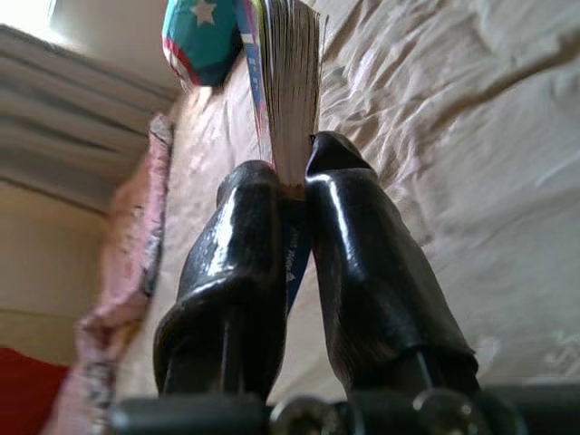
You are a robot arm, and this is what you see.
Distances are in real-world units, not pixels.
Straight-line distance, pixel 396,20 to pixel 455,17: 9.9 cm.
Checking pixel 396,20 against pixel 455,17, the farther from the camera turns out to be pixel 396,20.
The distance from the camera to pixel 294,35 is 9.6 cm.
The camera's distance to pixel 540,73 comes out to 28.2 cm.
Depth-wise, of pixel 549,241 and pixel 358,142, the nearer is pixel 549,241.
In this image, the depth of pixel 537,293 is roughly 23.0 cm.
